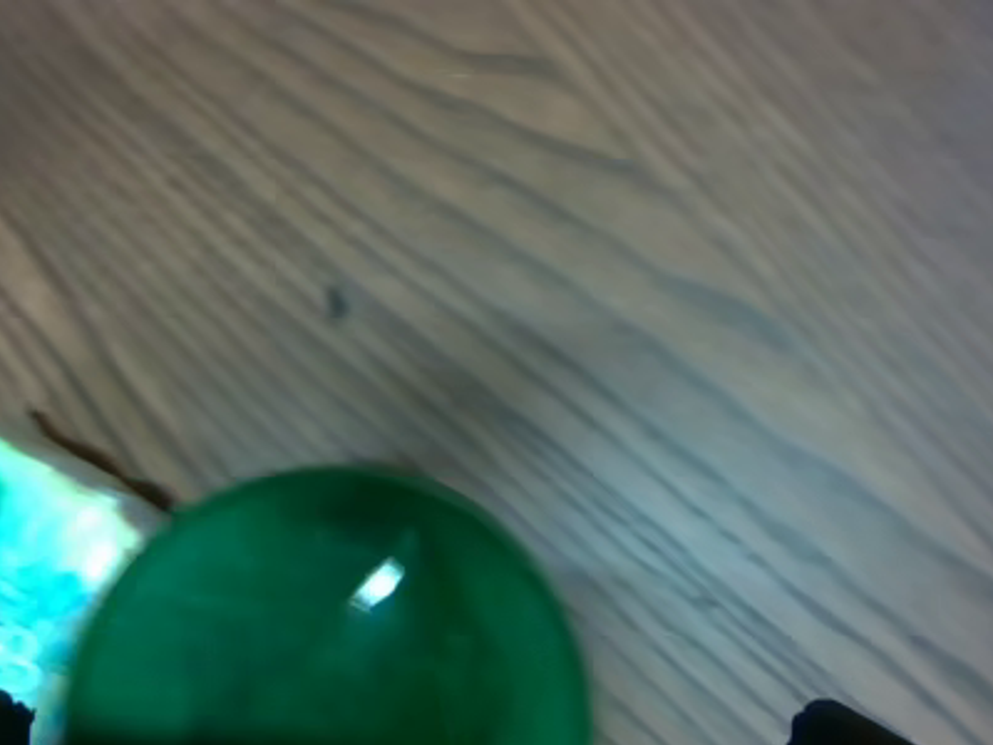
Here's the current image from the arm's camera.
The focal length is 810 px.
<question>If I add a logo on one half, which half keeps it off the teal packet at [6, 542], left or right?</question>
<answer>right</answer>
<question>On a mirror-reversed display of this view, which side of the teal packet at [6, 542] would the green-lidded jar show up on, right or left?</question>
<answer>left</answer>
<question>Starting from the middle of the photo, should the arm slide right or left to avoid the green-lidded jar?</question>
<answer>right</answer>
